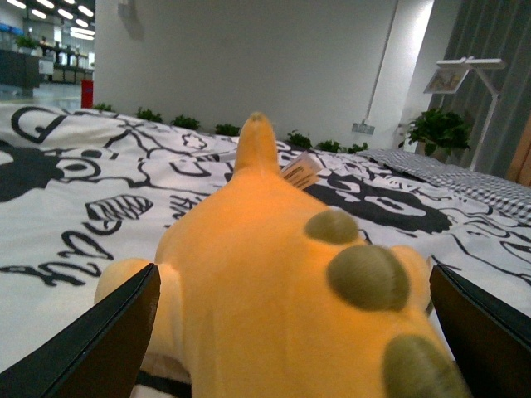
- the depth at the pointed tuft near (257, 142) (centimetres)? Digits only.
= 23.8
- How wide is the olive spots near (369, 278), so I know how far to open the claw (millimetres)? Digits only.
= 20
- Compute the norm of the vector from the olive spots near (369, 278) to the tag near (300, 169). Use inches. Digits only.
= 7.1
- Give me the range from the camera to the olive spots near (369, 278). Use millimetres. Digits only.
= 83
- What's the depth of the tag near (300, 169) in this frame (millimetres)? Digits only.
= 258
